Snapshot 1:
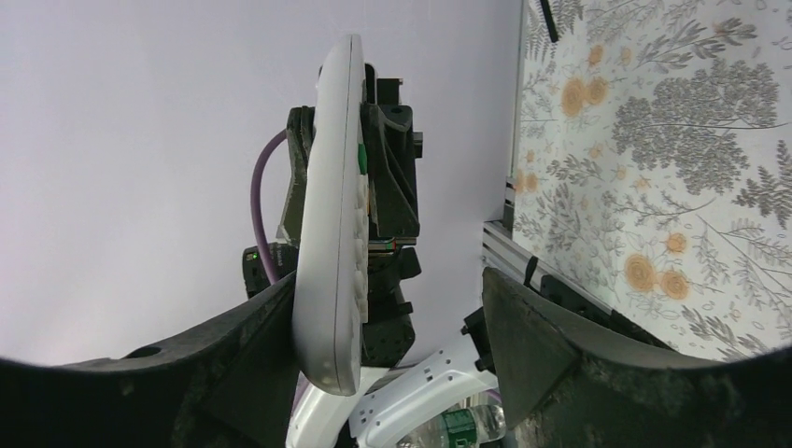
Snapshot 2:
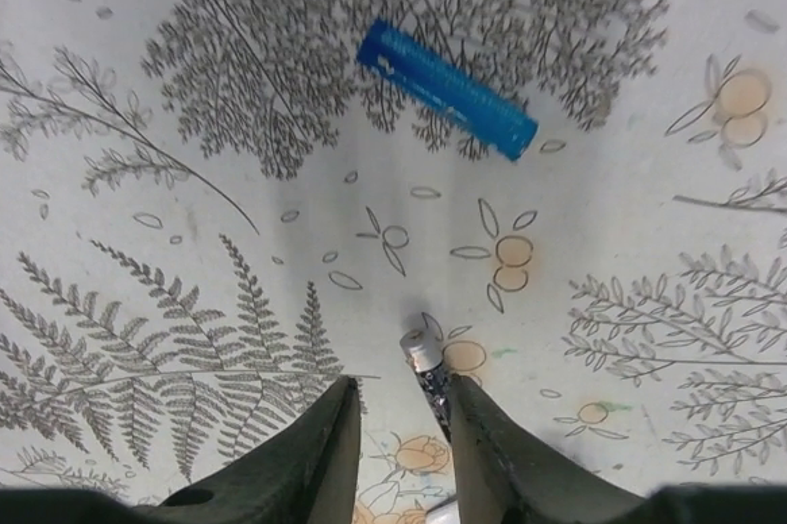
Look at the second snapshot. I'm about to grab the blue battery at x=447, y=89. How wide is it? 0.010 m
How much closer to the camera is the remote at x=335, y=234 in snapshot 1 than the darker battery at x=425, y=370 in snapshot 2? 0.051 m
